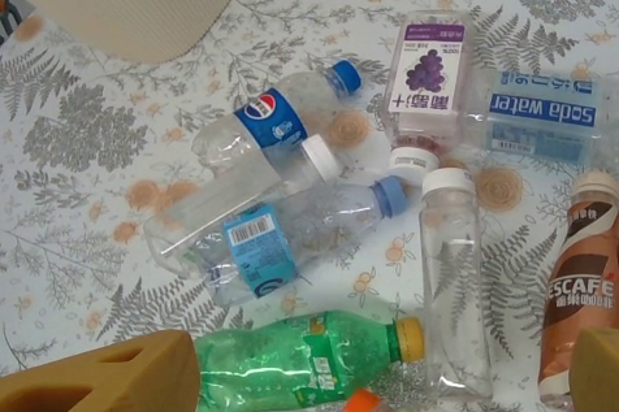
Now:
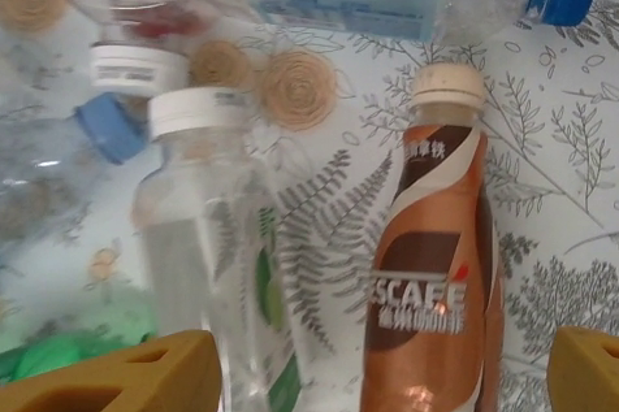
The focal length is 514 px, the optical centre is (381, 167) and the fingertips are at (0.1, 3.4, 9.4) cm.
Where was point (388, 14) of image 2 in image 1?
[564, 139]
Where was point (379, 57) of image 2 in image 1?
[549, 174]
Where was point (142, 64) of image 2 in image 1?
[421, 158]
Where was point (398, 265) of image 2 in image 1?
[569, 272]
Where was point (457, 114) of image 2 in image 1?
[603, 197]
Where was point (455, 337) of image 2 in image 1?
[608, 311]
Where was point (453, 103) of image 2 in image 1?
[600, 191]
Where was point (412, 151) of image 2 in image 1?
[575, 217]
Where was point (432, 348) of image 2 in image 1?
[592, 317]
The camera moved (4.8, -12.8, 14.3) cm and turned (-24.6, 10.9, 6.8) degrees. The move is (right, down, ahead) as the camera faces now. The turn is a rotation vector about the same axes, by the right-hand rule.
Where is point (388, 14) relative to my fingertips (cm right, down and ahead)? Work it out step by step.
In image 1: (564, 139)
Lens distortion: small
Corrected for the turn = (564, 139) rotated by (24.6, -10.9, -6.8) degrees = (456, -114)
Parallax in y = -114 - 14 = -128 px
Pixels from centre = -114 - 167 = -281 px
Depth = (focal length * move down - pixels from centre * move ahead) / parallax = (514 * (-12.8) - (-281) * 14.3) / (-128) = (-6579.2 - (-4018.3)) / (-128) = -2560.9 / (-128) = 20.0 cm
Right of the camera = (x - centre x) * depth / focal length = (388 - 381) * 20.0 / 514 = 0.3 cm
Down from the camera = (y - centre y) * depth / focal length = (14 - 167) * 20.0 / 514 = -6.0 cm
Offset = (right, down, depth) - fingertips = (0.3, -6.0, 20.0) - (0.1, 3.4, 9.4) = (0.2, -9.4, 10.6) cm
Between the fingers? no
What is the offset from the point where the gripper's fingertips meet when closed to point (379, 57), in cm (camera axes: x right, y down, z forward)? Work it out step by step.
In image 1: (549, 174)
Lens distortion: small
Corrected for the turn = (549, 174) rotated by (24.6, -10.9, -6.8) degrees = (442, -71)
Parallax in y = -71 - 57 = -128 px
Pixels from centre = -71 - 167 = -238 px
Depth = (focal length * move down - pixels from centre * move ahead) / parallax = (514 * (-12.8) - (-238) * 14.3) / (-128) = (-6579.2 - (-3403.4)) / (-128) = -3175.8 / (-128) = 24.8 cm
Right of the camera = (x - centre x) * depth / focal length = (379 - 381) * 24.8 / 514 = -0.1 cm
Down from the camera = (y - centre y) * depth / focal length = (57 - 167) * 24.8 / 514 = -5.3 cm
Offset = (right, down, depth) - fingertips = (-0.1, -5.3, 24.8) - (0.1, 3.4, 9.4) = (-0.2, -8.7, 15.4) cm
Between the fingers? no
